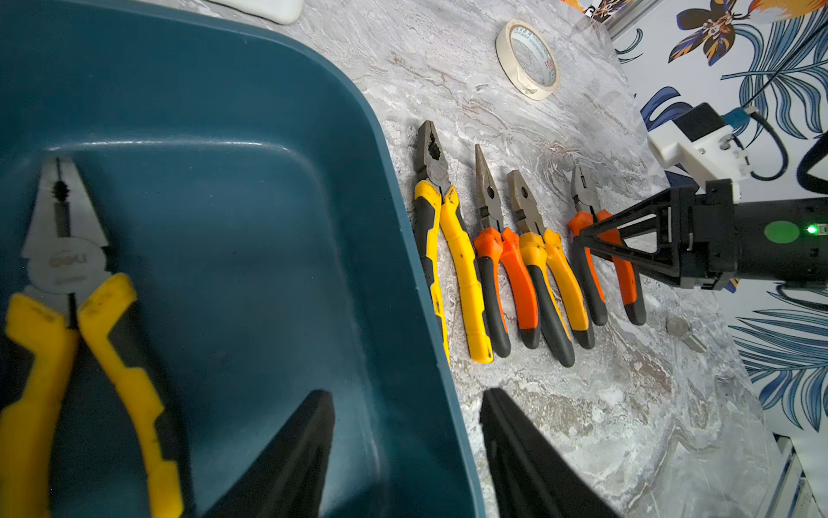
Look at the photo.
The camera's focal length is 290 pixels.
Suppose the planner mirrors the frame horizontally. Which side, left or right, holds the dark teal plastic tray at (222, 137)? right
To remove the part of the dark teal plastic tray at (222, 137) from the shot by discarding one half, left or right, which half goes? left
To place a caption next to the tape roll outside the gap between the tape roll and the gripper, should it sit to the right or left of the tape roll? right
